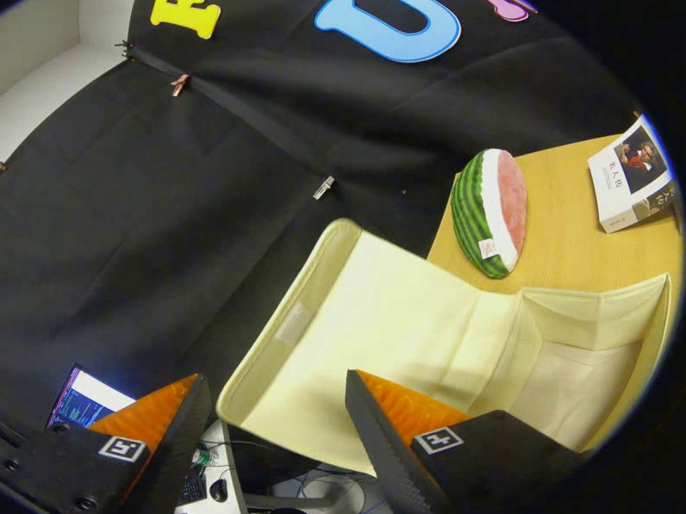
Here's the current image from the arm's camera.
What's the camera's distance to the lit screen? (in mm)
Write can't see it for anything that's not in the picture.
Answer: 396 mm
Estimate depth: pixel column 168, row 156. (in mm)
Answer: 720 mm
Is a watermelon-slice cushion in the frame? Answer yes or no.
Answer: Yes
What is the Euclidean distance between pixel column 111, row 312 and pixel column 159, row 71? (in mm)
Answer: 1053 mm
